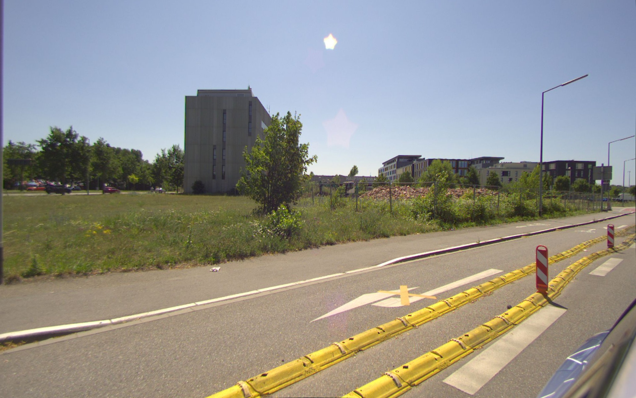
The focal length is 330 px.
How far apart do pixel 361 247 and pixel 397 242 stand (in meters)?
1.60

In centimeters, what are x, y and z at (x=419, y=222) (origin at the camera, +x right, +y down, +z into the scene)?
(419, 105, 1304)

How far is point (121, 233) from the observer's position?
344 inches

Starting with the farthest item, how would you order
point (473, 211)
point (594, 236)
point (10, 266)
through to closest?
point (473, 211) > point (594, 236) > point (10, 266)

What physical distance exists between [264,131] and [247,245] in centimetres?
1001

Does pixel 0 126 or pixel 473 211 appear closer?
pixel 0 126

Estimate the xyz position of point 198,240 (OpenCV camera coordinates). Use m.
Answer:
(-2.84, 1.09, 8.14)

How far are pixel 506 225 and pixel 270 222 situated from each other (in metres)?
12.6

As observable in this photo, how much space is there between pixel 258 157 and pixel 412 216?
315 inches

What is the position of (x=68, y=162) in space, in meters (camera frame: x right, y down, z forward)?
(-39.00, -4.99, 52.25)

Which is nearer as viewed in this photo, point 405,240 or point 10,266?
point 10,266

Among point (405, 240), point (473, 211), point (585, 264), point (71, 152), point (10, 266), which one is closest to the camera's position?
point (10, 266)

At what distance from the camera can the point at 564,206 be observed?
2696 cm

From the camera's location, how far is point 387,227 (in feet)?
36.9

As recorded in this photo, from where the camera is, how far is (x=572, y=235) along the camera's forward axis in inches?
517

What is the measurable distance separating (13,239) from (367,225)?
9609mm

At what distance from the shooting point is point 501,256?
8246mm

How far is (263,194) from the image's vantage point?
16.4 m

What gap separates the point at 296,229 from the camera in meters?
9.26

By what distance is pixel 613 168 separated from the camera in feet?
118

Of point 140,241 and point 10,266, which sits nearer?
point 10,266

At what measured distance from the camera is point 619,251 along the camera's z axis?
9.26 m

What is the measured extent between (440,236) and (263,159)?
849 cm
